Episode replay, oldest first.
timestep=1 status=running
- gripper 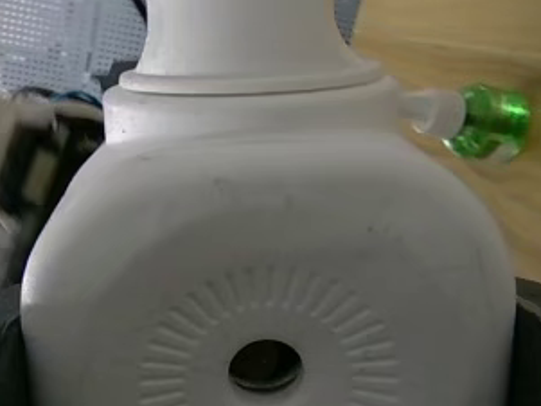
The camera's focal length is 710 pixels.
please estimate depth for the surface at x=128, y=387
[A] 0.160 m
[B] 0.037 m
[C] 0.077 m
[C] 0.077 m
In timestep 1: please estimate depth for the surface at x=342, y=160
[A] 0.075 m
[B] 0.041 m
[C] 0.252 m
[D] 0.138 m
[A] 0.075 m
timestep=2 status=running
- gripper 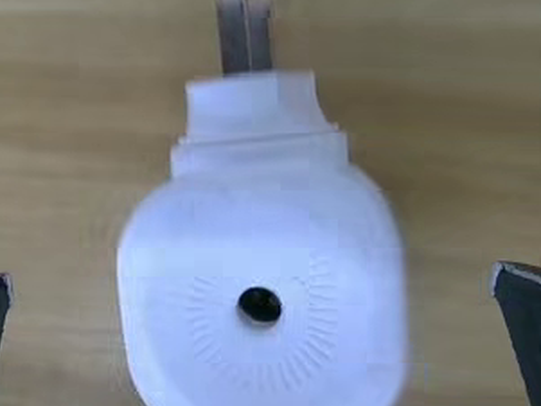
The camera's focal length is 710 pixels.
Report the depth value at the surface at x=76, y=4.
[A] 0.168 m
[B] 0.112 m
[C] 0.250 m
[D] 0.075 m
[A] 0.168 m
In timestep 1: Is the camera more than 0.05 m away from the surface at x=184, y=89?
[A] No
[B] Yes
[B] Yes
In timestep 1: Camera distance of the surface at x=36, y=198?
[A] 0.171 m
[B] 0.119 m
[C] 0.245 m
[C] 0.245 m
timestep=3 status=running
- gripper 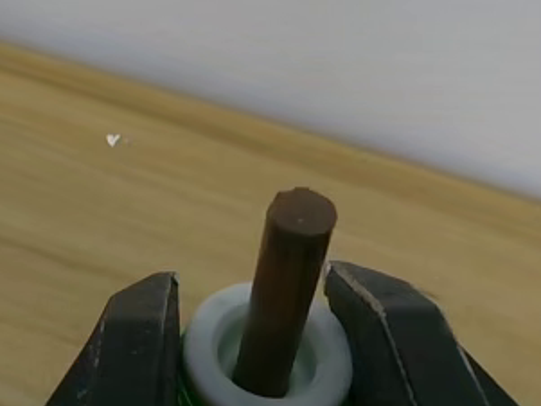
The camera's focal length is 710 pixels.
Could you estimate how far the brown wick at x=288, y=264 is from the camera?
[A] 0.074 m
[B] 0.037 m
[A] 0.074 m
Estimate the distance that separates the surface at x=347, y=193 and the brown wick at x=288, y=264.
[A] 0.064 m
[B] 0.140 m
[B] 0.140 m
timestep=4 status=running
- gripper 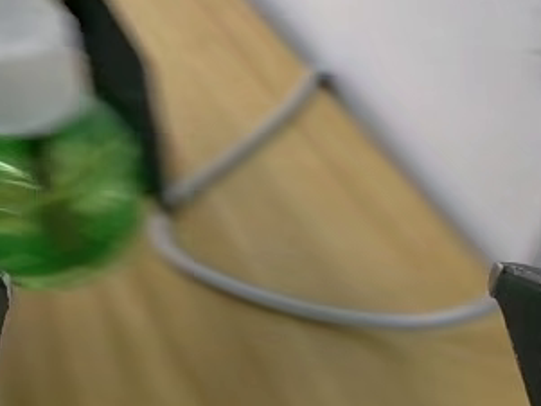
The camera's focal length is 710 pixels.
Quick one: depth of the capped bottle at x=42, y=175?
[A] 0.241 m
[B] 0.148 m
[B] 0.148 m
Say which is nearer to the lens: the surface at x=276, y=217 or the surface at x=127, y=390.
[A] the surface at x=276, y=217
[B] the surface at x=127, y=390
[B] the surface at x=127, y=390
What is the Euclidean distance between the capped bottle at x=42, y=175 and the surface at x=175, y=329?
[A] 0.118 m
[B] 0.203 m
[B] 0.203 m
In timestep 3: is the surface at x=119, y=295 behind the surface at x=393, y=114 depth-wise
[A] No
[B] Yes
[A] No
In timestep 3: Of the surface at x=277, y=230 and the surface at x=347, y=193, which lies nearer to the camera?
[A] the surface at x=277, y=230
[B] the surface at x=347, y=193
[A] the surface at x=277, y=230
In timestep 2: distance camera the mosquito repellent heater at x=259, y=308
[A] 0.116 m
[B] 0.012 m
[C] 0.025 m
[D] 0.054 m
[A] 0.116 m
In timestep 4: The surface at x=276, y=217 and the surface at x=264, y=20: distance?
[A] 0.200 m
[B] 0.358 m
[A] 0.200 m
